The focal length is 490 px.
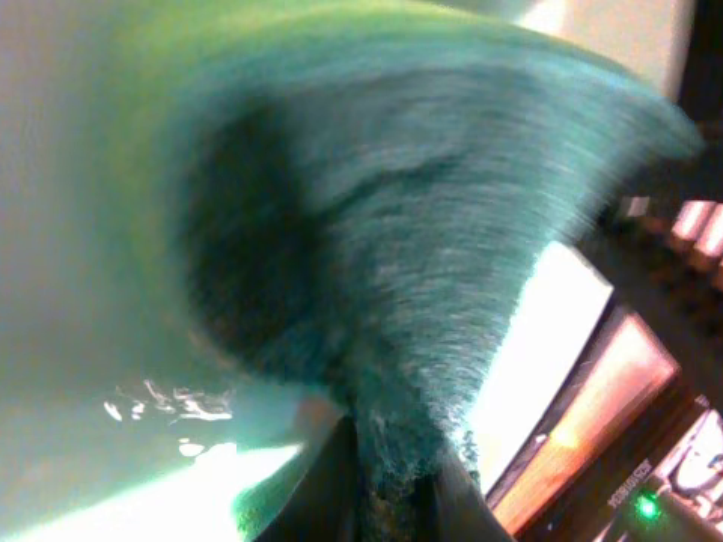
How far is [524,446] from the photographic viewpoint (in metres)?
0.208

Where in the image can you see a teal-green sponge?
(396, 226)

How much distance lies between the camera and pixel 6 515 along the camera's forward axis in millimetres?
72

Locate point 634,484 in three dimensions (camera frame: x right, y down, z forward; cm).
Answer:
(16.3, 12.8, 28.3)

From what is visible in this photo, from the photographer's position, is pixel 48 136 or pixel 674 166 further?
pixel 674 166

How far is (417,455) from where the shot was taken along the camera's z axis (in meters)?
0.076

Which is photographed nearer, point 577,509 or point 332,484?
point 332,484

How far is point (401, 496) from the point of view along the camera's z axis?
0.071 m

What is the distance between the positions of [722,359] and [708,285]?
0.70 inches

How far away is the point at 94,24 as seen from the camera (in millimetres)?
53

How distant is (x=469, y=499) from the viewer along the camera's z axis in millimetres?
63

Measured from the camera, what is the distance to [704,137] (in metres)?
0.070

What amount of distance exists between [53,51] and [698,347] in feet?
0.321

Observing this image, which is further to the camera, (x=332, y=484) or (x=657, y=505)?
(x=657, y=505)

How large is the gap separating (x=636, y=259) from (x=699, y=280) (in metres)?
0.013

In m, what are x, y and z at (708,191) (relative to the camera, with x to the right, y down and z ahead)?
(0.053, -0.012, 0.071)

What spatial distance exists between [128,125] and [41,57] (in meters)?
0.011

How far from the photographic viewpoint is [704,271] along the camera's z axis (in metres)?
0.089
